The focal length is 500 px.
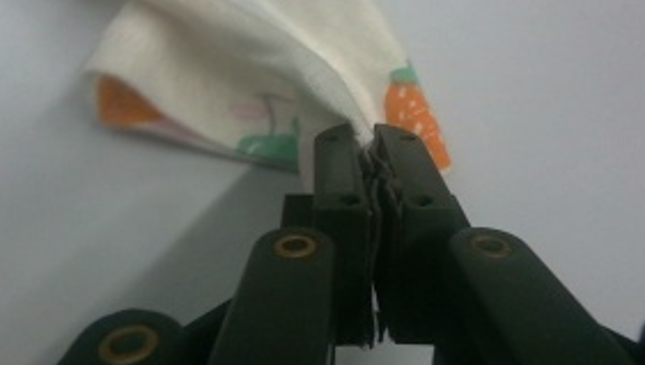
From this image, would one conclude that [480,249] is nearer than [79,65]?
Yes

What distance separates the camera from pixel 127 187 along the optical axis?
112 millimetres

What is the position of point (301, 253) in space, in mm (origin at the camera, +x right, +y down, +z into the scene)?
(-3, 10, 70)

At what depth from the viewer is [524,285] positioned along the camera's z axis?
6.4 centimetres

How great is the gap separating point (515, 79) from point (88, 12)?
116 millimetres

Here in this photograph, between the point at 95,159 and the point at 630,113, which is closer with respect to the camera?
the point at 95,159

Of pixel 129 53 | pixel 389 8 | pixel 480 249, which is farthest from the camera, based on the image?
pixel 389 8

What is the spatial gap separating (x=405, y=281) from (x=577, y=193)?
0.08 meters

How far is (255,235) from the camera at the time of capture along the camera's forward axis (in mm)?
116

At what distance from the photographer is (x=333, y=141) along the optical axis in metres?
0.10

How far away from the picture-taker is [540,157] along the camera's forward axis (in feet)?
0.46

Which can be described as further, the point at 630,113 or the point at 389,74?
the point at 630,113

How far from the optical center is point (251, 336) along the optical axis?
0.06m

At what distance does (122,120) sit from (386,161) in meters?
0.06

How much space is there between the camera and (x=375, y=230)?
8.4cm

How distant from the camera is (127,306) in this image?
10.6 cm

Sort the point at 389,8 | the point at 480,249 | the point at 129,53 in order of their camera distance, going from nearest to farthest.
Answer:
the point at 480,249 < the point at 129,53 < the point at 389,8

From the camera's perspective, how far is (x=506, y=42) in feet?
0.48

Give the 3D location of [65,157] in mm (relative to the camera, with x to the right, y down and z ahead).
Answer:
(-58, -6, 111)

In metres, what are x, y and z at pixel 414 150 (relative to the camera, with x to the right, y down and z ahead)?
(0.017, -0.006, 0.094)

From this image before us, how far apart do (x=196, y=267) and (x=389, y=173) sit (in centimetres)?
5.0

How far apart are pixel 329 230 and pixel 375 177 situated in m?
0.02

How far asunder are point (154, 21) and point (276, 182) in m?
0.04
